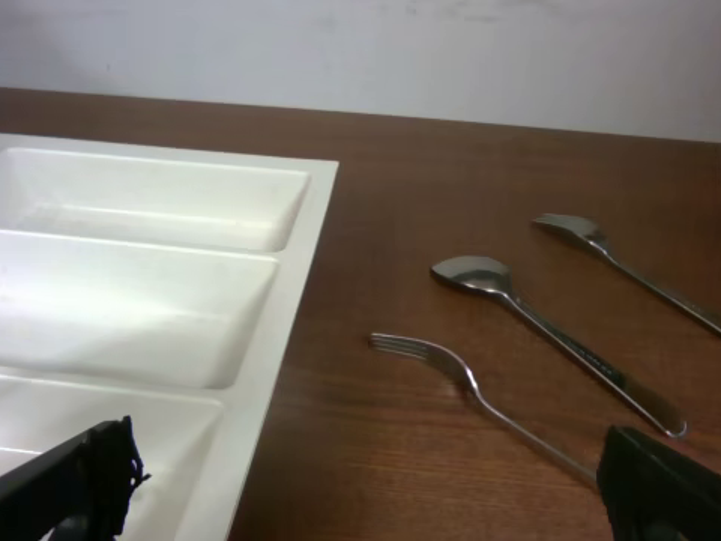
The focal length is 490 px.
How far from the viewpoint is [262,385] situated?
22.6 centimetres

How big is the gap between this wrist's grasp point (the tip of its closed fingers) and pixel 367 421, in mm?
182

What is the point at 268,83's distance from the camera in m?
0.579

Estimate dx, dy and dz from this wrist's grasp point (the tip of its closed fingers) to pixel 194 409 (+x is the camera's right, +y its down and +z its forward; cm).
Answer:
(-7.5, 2.8, 12.6)

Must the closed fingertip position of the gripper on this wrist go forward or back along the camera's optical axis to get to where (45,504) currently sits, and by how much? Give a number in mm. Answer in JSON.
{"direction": "back", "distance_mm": 25}

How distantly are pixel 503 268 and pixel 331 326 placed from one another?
0.135 m

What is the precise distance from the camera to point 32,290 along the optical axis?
0.327 meters

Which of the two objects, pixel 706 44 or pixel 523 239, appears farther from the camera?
pixel 706 44

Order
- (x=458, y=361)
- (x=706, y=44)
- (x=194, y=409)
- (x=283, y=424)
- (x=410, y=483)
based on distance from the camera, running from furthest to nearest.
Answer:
(x=706, y=44)
(x=458, y=361)
(x=283, y=424)
(x=410, y=483)
(x=194, y=409)

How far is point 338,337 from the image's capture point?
316 millimetres

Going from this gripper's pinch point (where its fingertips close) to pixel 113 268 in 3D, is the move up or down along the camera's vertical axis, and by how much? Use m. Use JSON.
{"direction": "up", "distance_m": 0.036}

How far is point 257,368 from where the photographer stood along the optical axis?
233 mm

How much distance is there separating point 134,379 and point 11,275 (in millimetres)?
123

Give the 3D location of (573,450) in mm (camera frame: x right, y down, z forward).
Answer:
(114, 96, 260)

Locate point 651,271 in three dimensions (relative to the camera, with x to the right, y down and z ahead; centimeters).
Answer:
(22.8, 0.1, 37.8)

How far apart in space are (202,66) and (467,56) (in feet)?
1.011

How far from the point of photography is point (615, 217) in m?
0.436

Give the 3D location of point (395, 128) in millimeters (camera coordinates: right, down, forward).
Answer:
(41, -165, 565)

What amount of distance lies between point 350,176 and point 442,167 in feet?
0.314

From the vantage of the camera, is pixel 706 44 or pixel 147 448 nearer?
pixel 147 448

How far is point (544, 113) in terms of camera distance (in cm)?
57.0

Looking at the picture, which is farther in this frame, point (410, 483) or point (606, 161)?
point (606, 161)

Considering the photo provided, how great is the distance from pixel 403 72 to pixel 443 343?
0.366 m

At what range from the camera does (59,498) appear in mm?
73

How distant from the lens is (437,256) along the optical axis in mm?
385

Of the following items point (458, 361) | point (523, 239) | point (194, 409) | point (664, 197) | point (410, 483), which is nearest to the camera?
point (194, 409)

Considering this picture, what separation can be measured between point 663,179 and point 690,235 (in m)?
0.101
